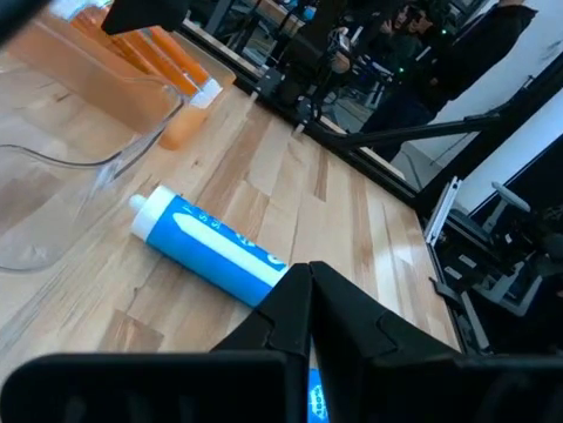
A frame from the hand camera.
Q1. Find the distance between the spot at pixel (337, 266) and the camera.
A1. 488 millimetres

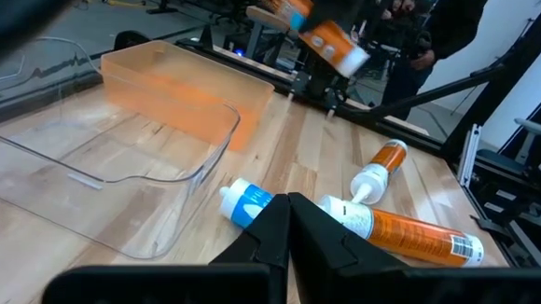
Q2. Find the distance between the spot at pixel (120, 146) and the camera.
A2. 402 millimetres

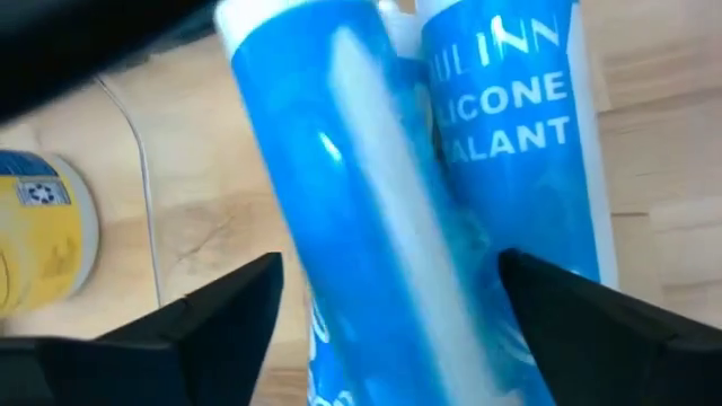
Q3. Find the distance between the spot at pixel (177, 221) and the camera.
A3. 235 millimetres

